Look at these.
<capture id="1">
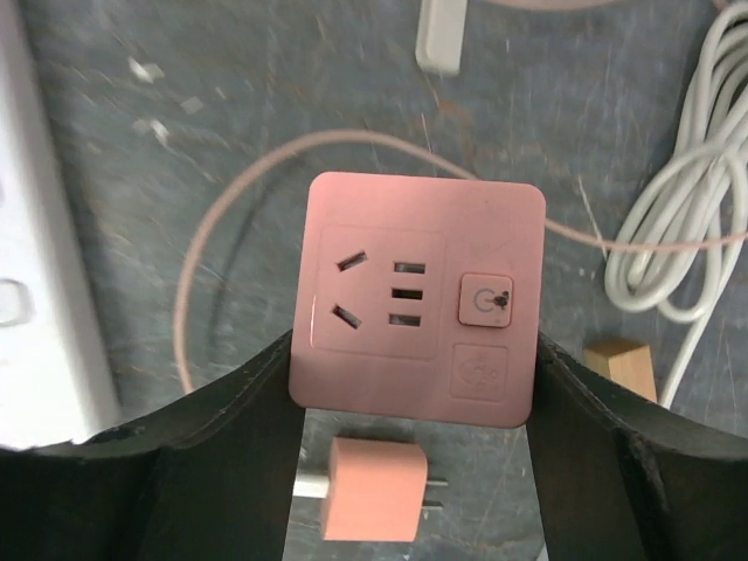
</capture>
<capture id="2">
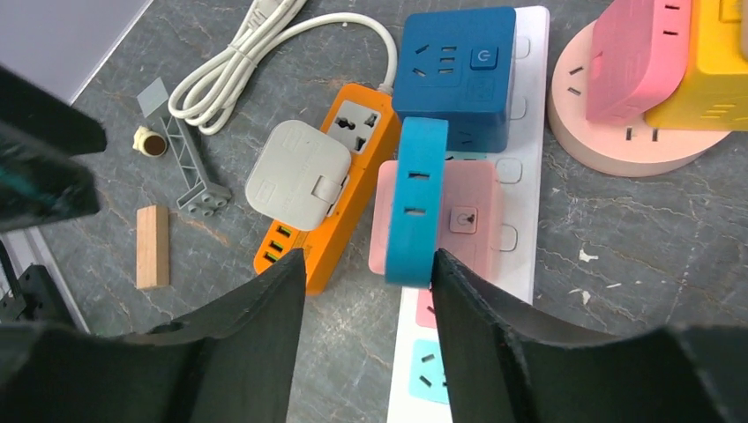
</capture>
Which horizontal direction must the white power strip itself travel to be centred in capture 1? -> right
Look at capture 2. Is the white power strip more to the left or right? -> right
